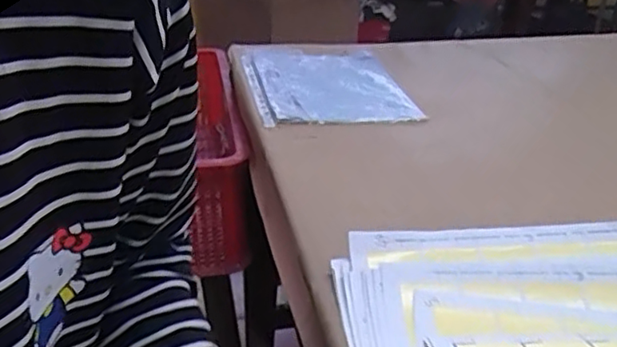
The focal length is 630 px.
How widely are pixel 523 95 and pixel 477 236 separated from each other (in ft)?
1.584

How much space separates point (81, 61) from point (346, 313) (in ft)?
0.939

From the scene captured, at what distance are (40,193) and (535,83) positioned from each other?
33.56 inches

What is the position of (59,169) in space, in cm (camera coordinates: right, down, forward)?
(-11.1, -0.2, 28.0)

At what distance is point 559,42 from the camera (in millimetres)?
1113

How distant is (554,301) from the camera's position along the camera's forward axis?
0.482 metres

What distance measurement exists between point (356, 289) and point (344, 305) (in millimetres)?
17

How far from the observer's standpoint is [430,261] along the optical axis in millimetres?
510

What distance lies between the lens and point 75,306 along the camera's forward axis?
332 mm

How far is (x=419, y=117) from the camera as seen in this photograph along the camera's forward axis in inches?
33.11

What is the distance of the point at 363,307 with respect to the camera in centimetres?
47.9

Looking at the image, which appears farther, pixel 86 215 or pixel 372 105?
pixel 372 105

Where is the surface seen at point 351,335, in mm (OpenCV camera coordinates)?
(31, 118, 458)

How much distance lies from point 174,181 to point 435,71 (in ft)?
2.417

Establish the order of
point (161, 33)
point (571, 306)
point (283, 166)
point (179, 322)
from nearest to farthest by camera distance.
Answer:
point (161, 33), point (179, 322), point (571, 306), point (283, 166)

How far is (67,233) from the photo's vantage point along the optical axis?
30.6 cm

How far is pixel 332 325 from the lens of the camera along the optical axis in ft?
1.551

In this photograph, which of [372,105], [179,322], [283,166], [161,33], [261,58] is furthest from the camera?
[261,58]

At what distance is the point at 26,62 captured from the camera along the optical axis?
25.5 cm

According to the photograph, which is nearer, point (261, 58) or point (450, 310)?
point (450, 310)

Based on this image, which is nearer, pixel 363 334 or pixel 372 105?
pixel 363 334

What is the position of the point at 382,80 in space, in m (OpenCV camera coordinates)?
(0.114, -0.143, 0.967)

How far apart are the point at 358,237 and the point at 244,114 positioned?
38.5 centimetres
